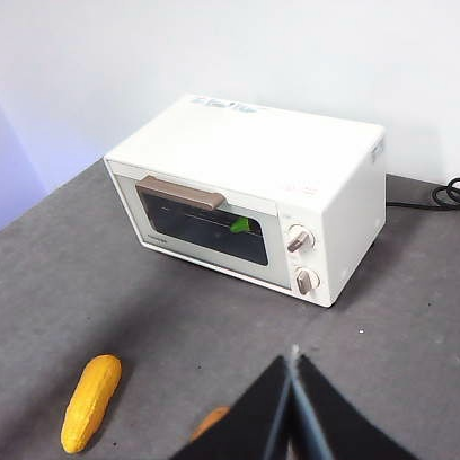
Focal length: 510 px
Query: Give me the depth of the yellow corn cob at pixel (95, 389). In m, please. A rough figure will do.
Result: It's roughly 0.65m from the lens.
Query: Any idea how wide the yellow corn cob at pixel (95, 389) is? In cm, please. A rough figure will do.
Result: Just about 4cm.
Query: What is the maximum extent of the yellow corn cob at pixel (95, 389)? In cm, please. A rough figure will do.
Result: I make the yellow corn cob at pixel (95, 389) about 13cm.
